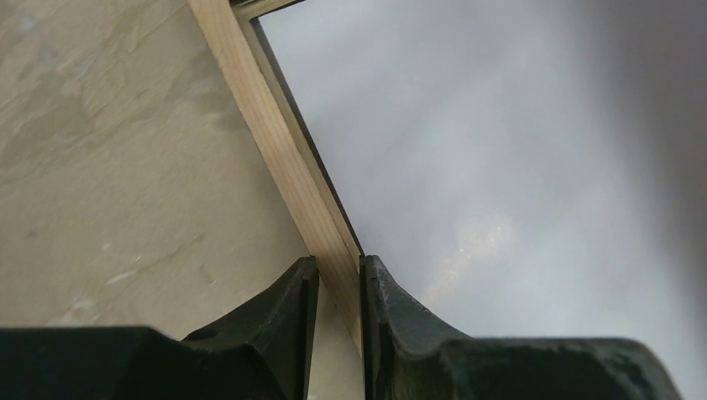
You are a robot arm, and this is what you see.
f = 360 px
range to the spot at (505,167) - 6.8 inches
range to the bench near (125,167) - 6.0 inches
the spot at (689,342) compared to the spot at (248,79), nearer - The spot at (248,79)
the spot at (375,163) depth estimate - 6.5 inches
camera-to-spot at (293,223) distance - 6.3 inches
